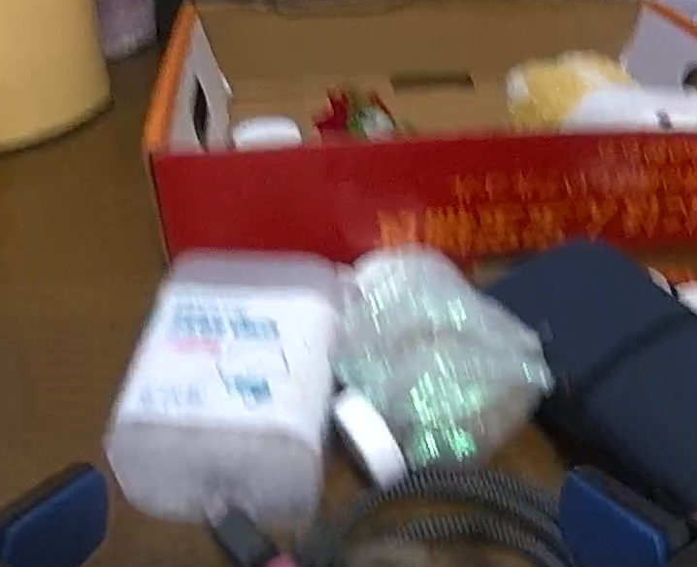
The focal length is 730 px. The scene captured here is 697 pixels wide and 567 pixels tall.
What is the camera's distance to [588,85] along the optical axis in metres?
0.34

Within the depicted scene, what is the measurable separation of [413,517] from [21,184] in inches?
12.46

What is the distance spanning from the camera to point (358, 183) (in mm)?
279

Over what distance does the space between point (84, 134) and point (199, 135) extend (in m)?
0.15

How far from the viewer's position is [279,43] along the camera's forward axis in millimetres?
464

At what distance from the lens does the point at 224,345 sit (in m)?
0.22

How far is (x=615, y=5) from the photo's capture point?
47.0cm

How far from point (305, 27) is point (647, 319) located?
319mm

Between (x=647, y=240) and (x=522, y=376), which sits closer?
(x=522, y=376)

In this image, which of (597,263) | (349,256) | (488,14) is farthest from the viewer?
(488,14)

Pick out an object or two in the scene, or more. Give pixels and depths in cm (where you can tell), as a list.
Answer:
- coiled cable (471,514)
- white bottle (227,378): 20.7 cm
- crinkly iridescent bag (437,359): 20.5 cm

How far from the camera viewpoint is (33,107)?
0.43m

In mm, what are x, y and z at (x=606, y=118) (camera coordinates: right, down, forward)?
(124, -80, 326)

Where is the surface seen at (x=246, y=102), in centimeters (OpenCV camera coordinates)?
(-6.9, -12.2, 47.3)

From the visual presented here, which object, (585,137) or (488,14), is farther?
(488,14)

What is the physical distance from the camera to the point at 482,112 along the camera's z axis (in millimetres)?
460

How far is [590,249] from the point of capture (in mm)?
273

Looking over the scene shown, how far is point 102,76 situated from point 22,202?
0.478ft
